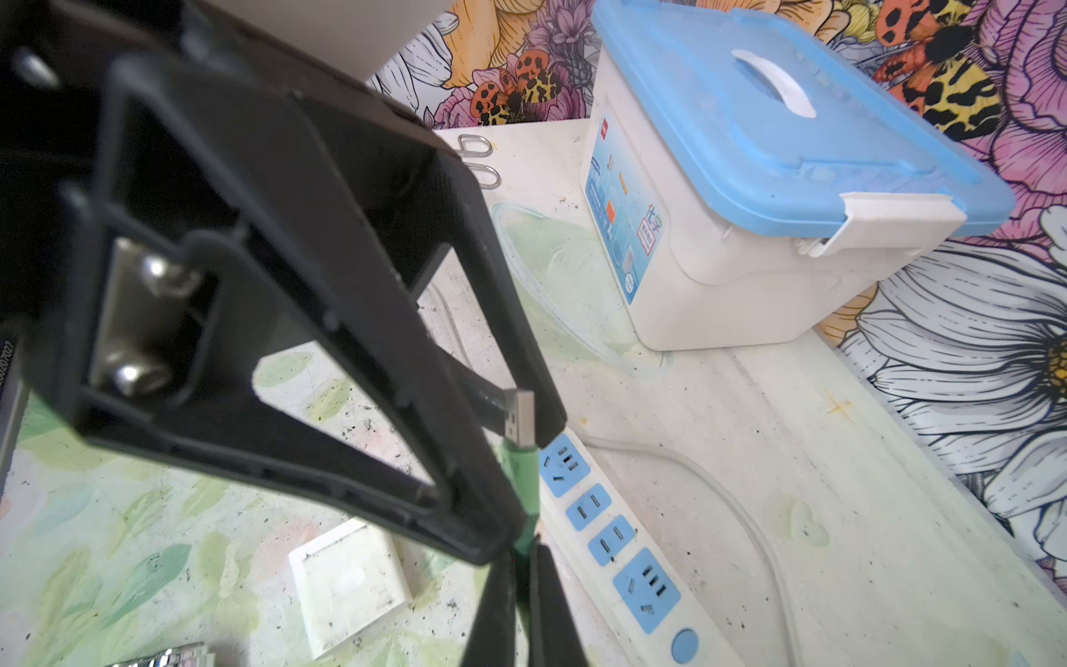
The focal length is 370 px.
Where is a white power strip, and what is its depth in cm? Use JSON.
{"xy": [661, 623], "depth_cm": 23.2}
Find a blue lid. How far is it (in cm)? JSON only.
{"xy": [772, 163], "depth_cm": 25.1}
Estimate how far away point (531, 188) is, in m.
0.496
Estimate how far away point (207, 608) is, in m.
0.226
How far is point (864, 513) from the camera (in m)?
0.323
